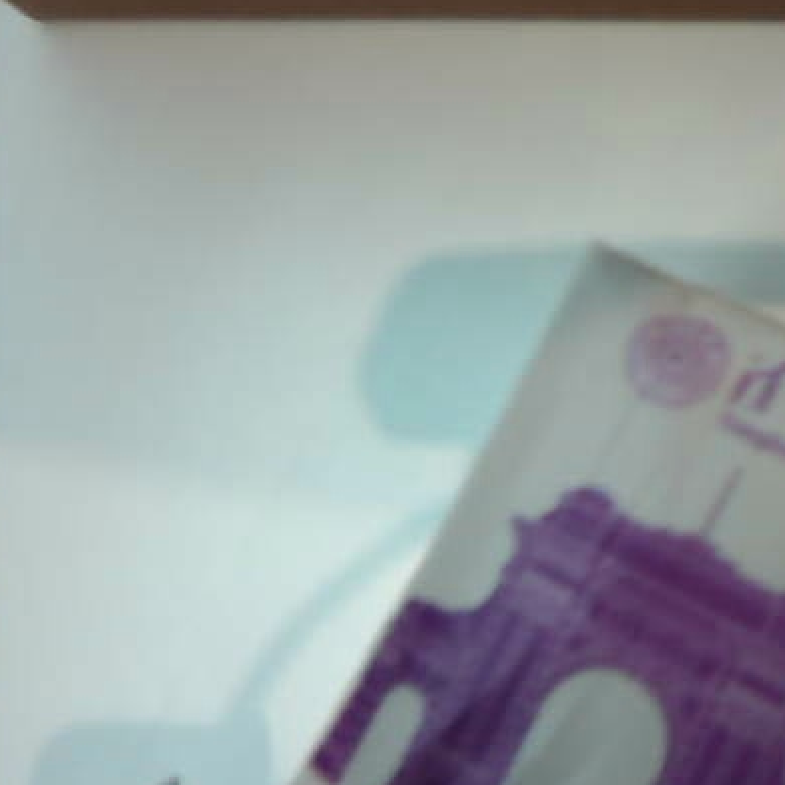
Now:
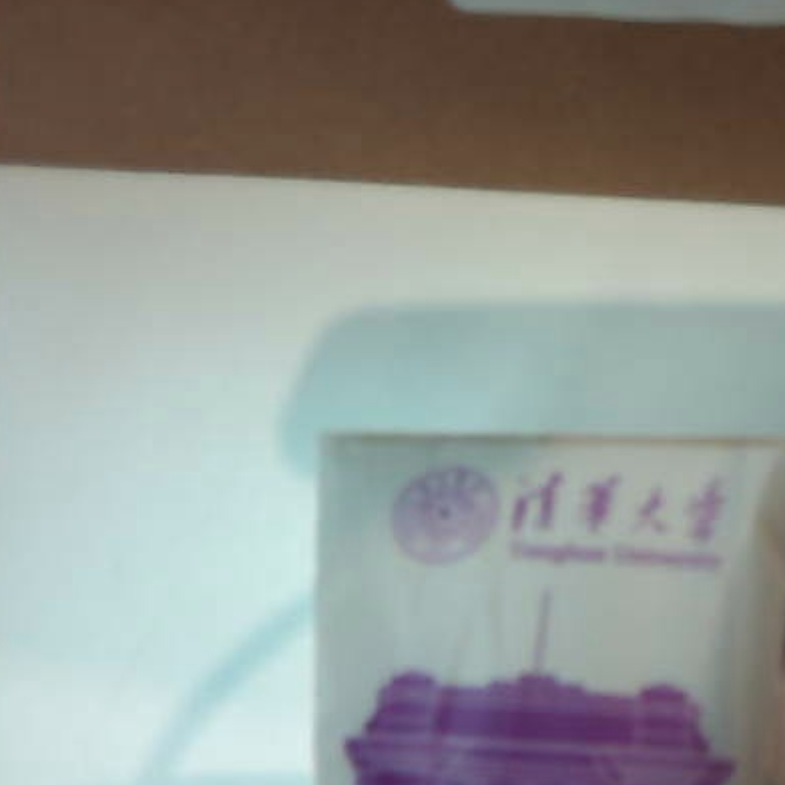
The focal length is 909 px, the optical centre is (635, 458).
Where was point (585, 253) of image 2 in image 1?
[703, 93]
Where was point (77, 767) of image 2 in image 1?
[238, 577]
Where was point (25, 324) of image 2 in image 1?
[172, 177]
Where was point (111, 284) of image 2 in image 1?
[250, 137]
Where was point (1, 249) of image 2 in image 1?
[146, 109]
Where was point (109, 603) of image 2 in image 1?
[262, 430]
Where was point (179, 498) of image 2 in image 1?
[322, 335]
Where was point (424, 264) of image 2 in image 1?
[545, 108]
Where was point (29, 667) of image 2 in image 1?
[191, 488]
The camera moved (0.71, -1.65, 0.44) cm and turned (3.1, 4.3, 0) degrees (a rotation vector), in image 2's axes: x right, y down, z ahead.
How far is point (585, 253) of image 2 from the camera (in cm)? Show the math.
Match in image 1: (703, 93)
Lens distortion: small
Corrected for the turn = (703, 93) rotated by (-3.1, -4.3, 0) degrees = (634, 150)
Disparity in y = 150 - 253 = -103 px
Pixels from centre = 150 - 458 = -308 px
Depth = (focal length * move down - pixels from centre * move ahead) / disparity = (909 * (-1.65) - (-308) * 0.44) / (-103) = (-1499.85 - (-135.52)) / (-103) = -1364.33 / (-103) = 13.2 cm
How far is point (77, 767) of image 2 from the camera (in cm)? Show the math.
Match in image 1: (238, 577)
Lens distortion: small
Corrected for the turn = (238, 577) rotated by (-3.1, -4.3, 0) degrees = (150, 633)
Disparity in y = 633 - 767 = -134 px
Pixels from centre = 633 - 458 = 175 px
Depth = (focal length * move down - pixels from centre * move ahead) / disparity = (909 * (-1.65) - 175 * 0.44) / (-134) = (-1499.85 - 77) / (-134) = -1576.85 / (-134) = 11.8 cm
